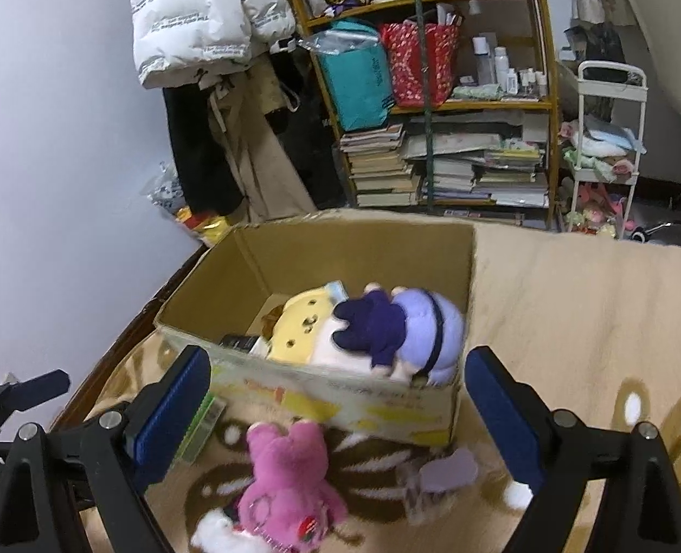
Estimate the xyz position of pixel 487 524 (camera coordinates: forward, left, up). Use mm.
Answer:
(176, -106, -182)

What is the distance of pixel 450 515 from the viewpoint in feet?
0.626

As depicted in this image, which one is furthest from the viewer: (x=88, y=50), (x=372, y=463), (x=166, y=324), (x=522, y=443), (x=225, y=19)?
(x=88, y=50)

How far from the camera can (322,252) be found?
32.2 centimetres

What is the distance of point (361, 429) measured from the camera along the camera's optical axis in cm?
24.4

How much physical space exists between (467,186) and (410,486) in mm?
946

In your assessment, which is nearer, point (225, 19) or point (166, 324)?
point (166, 324)

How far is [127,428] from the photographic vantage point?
6.5 centimetres

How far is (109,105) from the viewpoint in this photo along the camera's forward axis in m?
0.811

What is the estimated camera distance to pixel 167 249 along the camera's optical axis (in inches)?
45.62

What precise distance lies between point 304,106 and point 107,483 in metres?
1.165

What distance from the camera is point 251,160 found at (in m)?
1.018

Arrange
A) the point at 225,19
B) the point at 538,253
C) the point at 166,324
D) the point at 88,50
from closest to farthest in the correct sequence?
the point at 166,324
the point at 538,253
the point at 225,19
the point at 88,50

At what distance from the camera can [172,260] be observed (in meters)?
1.194

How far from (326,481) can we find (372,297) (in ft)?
0.511

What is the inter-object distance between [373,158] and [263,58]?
0.481 metres

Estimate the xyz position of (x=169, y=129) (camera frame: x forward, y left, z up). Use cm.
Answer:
(87.2, 53.3, 45.0)

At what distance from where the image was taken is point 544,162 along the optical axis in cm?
85.4

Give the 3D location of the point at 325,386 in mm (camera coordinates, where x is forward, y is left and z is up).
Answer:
(196, 9, -67)

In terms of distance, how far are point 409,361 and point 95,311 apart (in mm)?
1124

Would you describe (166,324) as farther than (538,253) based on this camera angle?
No

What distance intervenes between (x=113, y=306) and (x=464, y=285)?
1.151 m

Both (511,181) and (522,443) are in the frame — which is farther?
(511,181)
